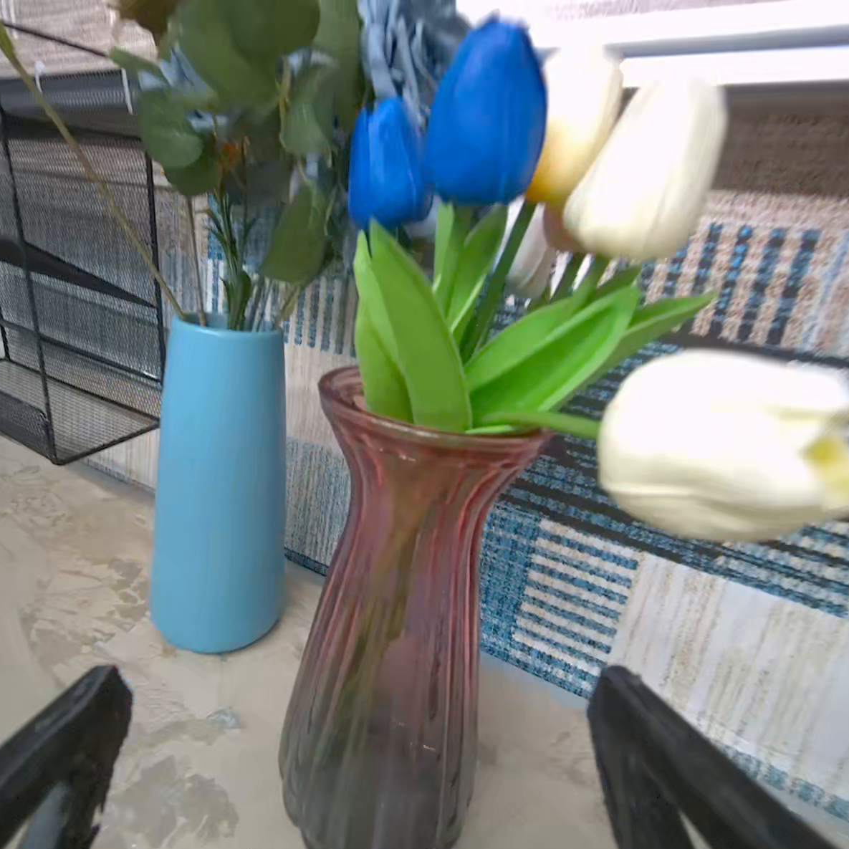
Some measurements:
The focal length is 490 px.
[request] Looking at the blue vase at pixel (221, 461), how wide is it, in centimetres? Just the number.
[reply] 8.4
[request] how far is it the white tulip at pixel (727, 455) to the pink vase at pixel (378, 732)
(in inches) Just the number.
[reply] 7.6
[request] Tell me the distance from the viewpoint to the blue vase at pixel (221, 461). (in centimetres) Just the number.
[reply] 30.2
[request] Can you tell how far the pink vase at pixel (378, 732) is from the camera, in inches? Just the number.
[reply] 8.7
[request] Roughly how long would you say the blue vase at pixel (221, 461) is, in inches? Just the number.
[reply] 8.1
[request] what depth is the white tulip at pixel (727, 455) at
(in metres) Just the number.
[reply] 0.085
